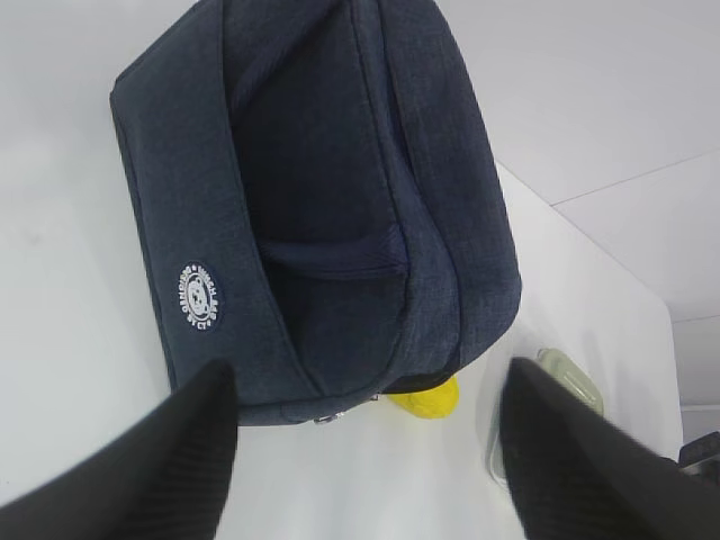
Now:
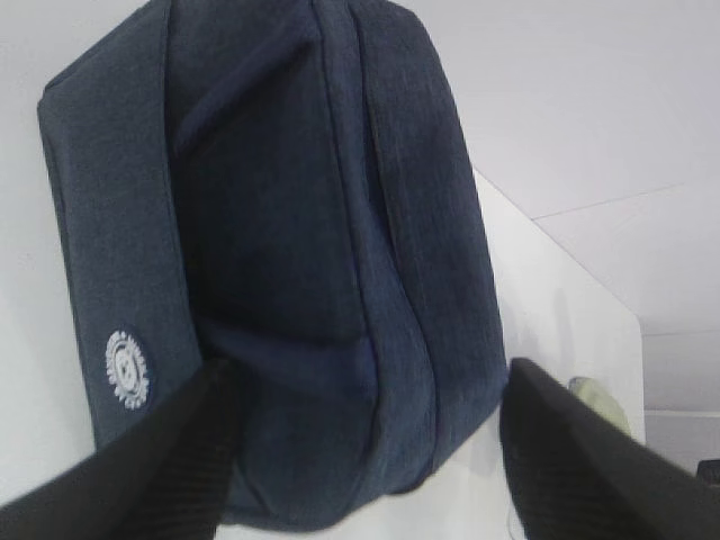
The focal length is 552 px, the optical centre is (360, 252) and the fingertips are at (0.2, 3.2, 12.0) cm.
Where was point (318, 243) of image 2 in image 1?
[354, 161]
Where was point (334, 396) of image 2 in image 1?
[373, 275]
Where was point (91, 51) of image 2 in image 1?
[155, 44]
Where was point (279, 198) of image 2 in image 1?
[320, 133]
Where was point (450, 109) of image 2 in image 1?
[459, 65]
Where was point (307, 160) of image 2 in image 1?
[342, 96]
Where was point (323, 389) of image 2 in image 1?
[364, 272]
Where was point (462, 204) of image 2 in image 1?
[474, 143]
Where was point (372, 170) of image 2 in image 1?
[395, 117]
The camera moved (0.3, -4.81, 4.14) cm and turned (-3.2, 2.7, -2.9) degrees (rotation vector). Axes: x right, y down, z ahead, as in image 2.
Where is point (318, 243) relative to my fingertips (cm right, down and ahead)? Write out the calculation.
In image 1: (354, 161)
Lens distortion: small
With the camera's turn undone = (354, 161) rotated by (3.2, -2.7, 2.9) degrees = (333, 128)
Parallax in y = 128 - 243 = -115 px
Pixels from centre = 128 - 252 = -124 px
Depth = (focal length × move down - pixels from centre × move ahead) / parallax = (552 × (-4.81) - (-124) × 4.14) / (-115) = (-2655.12 - (-513.36)) / (-115) = -2141.76 / (-115) = 18.6 cm
Right of the camera = (x - centre x) × depth / focal length = (318 - 360) × 18.6 / 552 = -1.4 cm
Down from the camera = (y - centre y) × depth / focal length = (243 - 252) × 18.6 / 552 = -0.3 cm
Offset = (right, down, depth) - fingertips = (-1.4, -0.3, 18.6) - (0.2, 3.2, 12.0) = (-1.6, -3.5, 6.6) cm
If I closed now, would that point be between the fingertips? no
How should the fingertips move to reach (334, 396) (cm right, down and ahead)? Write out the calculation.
In image 1: (373, 275)
Lens distortion: small
With the camera's turn undone = (373, 275) rotated by (3.2, -2.7, 2.9) degrees = (347, 244)
Parallax in y = 244 - 396 = -152 px
Pixels from centre = 244 - 252 = -8 px
Depth = (focal length × move down - pixels from centre × move ahead) / parallax = (552 × (-4.81) - (-8) × 4.14) / (-152) = (-2655.12 - (-33.12)) / (-152) = -2622 / (-152) = 17.2 cm
Right of the camera = (x - centre x) × depth / focal length = (334 - 360) × 17.2 / 552 = -0.8 cm
Down from the camera = (y - centre y) × depth / focal length = (396 - 252) × 17.2 / 552 = 4.5 cm
Offset = (right, down, depth) - fingertips = (-0.8, 4.5, 17.2) - (0.2, 3.2, 12.0) = (-1.0, 1.3, 5.2) cm
If I closed now, would that point be between the fingertips? no
